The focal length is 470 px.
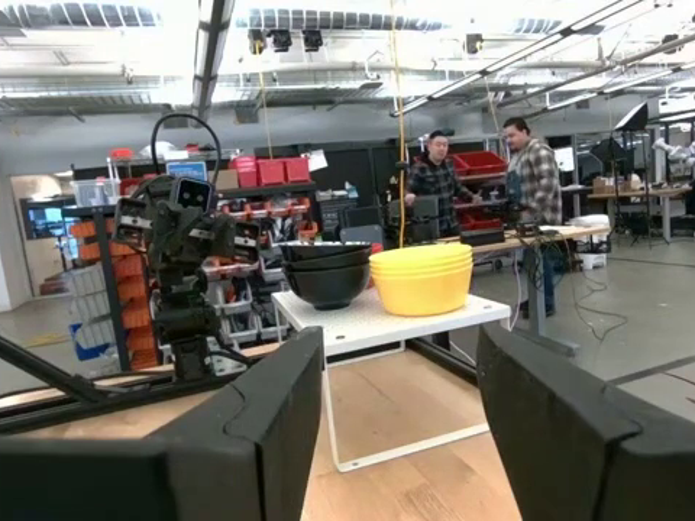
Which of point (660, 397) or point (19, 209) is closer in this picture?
point (660, 397)

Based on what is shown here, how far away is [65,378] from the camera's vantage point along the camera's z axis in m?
0.682

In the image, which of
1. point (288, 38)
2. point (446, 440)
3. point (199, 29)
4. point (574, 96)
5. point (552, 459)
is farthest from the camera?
point (574, 96)

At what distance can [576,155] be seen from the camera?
523.8 cm

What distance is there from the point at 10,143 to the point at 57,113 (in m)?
0.548

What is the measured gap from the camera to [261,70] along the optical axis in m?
4.545

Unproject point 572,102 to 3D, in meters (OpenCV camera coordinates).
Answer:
(2.519, -1.771, 5.233)

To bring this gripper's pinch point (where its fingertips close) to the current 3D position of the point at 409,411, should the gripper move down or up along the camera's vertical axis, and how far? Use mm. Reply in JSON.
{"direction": "down", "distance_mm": 172}

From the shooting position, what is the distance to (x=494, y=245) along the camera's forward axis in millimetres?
2590

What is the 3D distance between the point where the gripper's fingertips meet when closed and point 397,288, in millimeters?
415

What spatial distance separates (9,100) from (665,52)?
6627 millimetres

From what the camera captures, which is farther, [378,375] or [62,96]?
[62,96]

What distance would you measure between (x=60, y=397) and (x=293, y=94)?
464.5 cm

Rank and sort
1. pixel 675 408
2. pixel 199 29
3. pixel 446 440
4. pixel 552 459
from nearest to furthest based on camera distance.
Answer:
pixel 552 459 < pixel 446 440 < pixel 675 408 < pixel 199 29

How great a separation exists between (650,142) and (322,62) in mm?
3720

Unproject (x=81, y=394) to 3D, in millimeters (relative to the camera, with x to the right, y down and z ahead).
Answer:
(-389, 196, 688)

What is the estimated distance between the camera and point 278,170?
2.429m

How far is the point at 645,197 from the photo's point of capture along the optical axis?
5.138 meters

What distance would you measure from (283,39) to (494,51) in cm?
228.1

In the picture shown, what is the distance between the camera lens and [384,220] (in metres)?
2.758

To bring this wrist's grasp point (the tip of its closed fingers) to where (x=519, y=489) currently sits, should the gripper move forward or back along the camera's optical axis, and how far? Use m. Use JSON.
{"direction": "back", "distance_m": 0.025}

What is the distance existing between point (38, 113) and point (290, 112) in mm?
2614

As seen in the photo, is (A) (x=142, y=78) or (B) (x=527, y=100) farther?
(B) (x=527, y=100)

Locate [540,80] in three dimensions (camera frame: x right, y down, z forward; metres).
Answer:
(2.159, -2.010, 5.231)

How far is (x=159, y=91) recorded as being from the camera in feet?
15.843

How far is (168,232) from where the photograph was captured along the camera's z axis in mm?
571

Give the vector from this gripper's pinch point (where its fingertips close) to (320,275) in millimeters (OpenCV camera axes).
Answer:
(-43, -1, 448)
